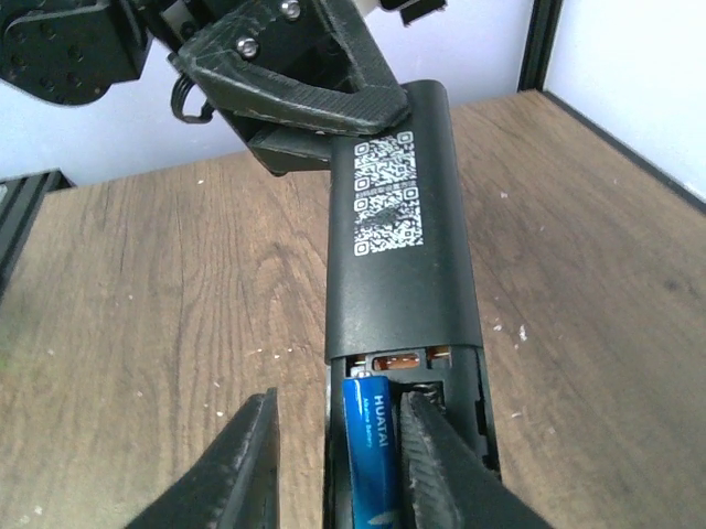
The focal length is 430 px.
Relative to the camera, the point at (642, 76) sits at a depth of 50.4 centimeters.
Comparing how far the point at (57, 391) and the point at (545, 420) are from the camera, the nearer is the point at (545, 420).
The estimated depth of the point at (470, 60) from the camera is 64.7 centimeters.
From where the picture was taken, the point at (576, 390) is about 31.1 centimeters away.
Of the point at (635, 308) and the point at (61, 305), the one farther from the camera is the point at (61, 305).
